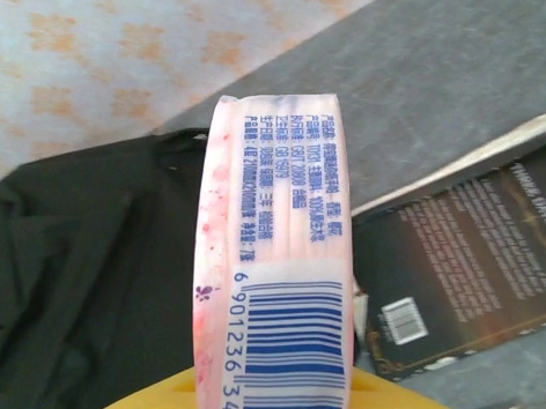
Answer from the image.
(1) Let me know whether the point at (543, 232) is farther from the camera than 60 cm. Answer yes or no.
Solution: No
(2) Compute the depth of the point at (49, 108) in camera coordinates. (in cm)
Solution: About 57.3 cm from the camera.
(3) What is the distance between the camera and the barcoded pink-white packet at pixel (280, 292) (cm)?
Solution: It's 6.4 cm away.
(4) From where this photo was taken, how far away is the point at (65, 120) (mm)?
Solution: I'd estimate 593 mm.
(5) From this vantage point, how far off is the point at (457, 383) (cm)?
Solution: About 31.4 cm from the camera.
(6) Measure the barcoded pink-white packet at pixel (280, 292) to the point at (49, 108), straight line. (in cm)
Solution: 59.7 cm or so.
